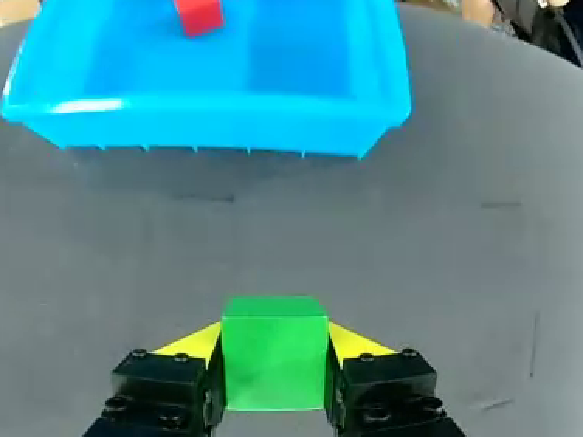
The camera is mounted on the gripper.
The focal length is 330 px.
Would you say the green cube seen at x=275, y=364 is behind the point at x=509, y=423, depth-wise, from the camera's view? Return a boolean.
false
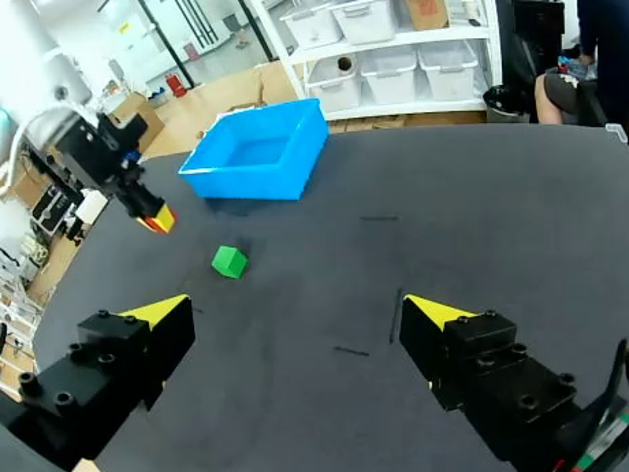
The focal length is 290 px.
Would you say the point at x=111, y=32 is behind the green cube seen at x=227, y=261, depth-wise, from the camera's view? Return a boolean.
true
